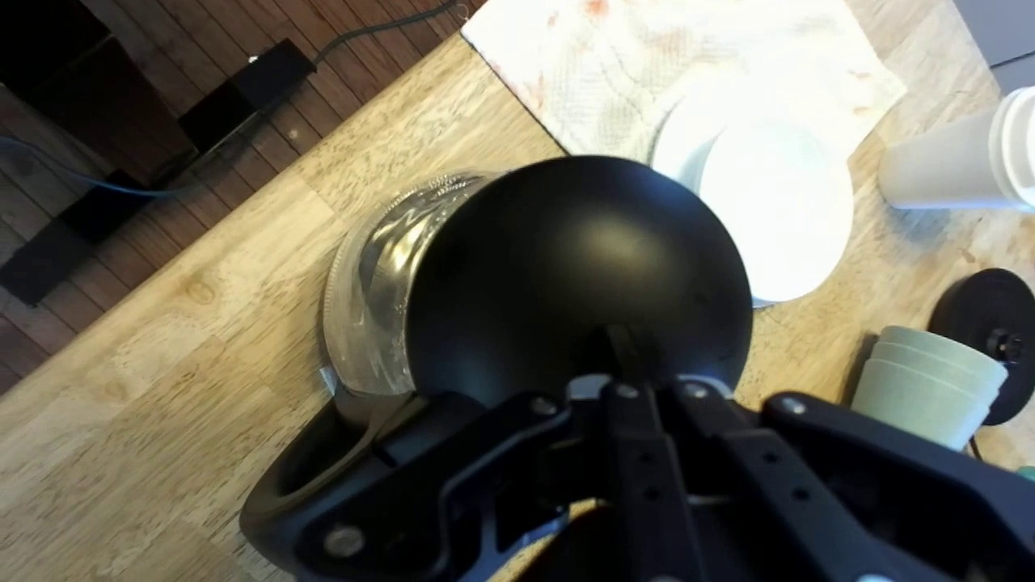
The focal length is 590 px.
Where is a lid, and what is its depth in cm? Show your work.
Position in the image: (774, 192)
Opposite edges: (742, 122), (824, 279)
Span in the image = sqrt((824 - 742)**2 + (279 - 122)**2) = 177 px
Physical span ~ 13.2 cm
Distance from the camera = focal length * physical span / span in the image = 590 * 13.2 / 177 = 44.0 cm
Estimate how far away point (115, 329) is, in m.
0.32
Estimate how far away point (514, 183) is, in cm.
18.5
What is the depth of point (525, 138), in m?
0.40
